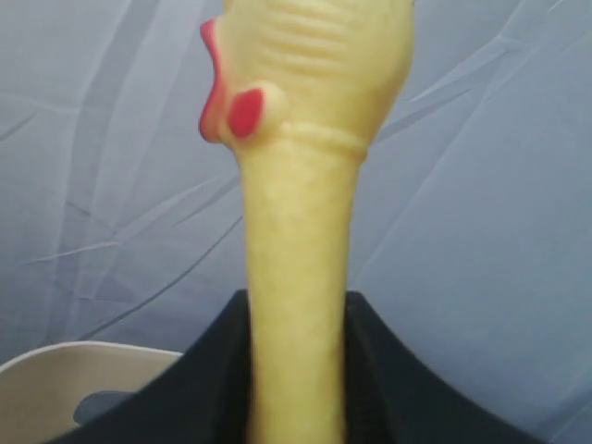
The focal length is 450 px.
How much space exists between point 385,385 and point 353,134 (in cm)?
4.9

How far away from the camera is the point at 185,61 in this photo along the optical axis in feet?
1.15

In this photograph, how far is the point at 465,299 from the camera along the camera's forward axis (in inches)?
22.26

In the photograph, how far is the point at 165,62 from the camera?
1.140 ft

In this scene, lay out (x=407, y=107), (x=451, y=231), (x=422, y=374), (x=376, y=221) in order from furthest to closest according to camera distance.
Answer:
(x=451, y=231)
(x=376, y=221)
(x=407, y=107)
(x=422, y=374)

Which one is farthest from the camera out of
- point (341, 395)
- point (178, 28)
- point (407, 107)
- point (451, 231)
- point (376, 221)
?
point (451, 231)

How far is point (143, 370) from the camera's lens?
0.22 meters

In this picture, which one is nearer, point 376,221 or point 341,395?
point 341,395

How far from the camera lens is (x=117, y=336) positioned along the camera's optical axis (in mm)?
456

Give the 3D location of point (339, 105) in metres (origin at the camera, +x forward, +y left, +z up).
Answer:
(0.093, -0.009, 0.019)

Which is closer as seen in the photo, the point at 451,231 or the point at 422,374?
the point at 422,374

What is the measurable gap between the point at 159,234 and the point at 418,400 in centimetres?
37.1

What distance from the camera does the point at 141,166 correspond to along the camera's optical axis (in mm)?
380

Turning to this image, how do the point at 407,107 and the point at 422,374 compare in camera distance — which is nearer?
the point at 422,374

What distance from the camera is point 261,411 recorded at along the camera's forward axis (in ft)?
0.32

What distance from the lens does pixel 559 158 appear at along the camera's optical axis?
0.50 m

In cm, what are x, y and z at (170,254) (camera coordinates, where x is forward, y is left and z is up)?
(42.6, 11.6, -5.0)

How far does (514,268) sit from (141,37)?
1.603 feet

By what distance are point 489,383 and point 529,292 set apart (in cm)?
16.1

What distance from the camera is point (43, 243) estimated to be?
0.40 metres

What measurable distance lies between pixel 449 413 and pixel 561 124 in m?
0.50

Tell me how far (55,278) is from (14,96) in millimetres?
166

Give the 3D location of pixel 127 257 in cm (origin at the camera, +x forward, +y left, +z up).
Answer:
(41.7, 15.3, -5.1)
